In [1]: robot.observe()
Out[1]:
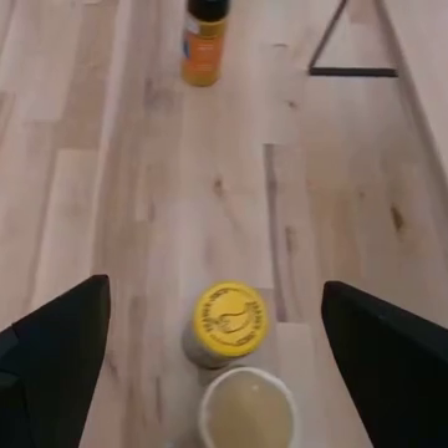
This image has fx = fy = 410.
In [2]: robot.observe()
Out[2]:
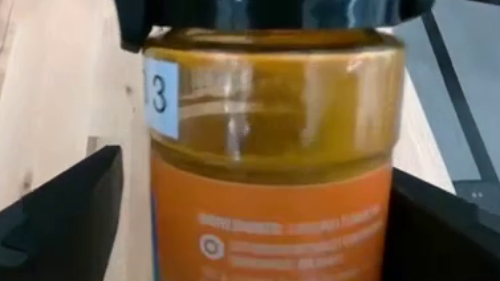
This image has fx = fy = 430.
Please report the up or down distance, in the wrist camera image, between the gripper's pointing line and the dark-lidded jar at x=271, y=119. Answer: Up by 3.0 cm
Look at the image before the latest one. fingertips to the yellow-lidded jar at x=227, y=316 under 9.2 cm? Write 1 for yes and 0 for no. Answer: 0
